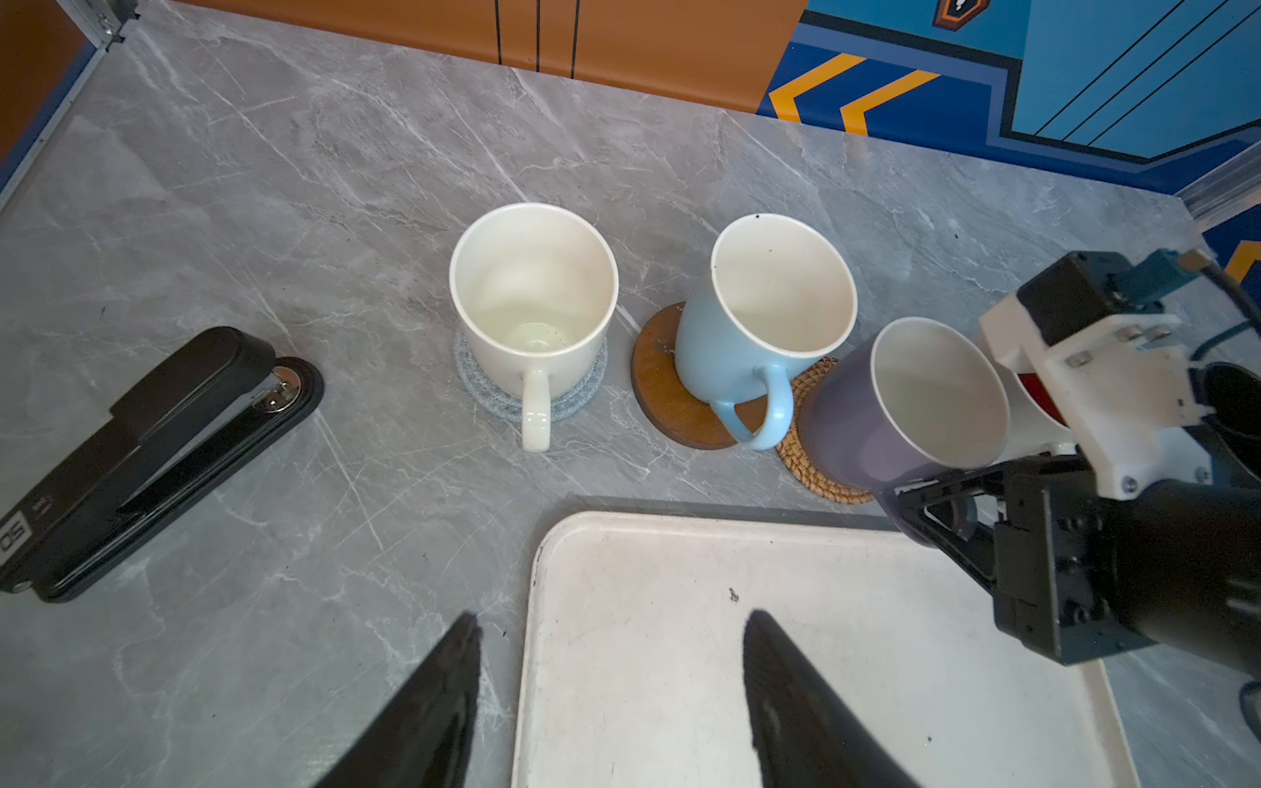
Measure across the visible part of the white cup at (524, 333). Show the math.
Physical size ≈ 13.3 cm
Endpoints: (508, 420), (548, 204)
Size in pixels = √((548 - 508)² + (420 - 204)²) = 220 px
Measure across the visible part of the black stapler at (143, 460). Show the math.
Physical size ≈ 6.1 cm
Endpoints: (111, 419), (184, 512)
Size in pixels = √((184 - 111)² + (512 - 419)²) = 118 px
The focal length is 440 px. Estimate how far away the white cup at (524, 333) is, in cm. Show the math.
Distance = focal length · physical size / size in pixels = 440 · 13.3 / 220 = 26.6 cm
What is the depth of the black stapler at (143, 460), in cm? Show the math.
Distance = focal length · physical size / size in pixels = 440 · 6.1 / 118 = 22.7 cm
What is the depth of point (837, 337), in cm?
23.0
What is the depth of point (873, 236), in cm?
42.3
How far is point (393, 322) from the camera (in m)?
0.31
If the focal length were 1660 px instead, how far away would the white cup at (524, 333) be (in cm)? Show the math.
Distance = focal length · physical size / size in pixels = 1660 · 13.3 / 220 = 100.4 cm
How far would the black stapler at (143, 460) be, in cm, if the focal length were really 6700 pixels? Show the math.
Distance = focal length · physical size / size in pixels = 6700 · 6.1 / 118 = 346.4 cm
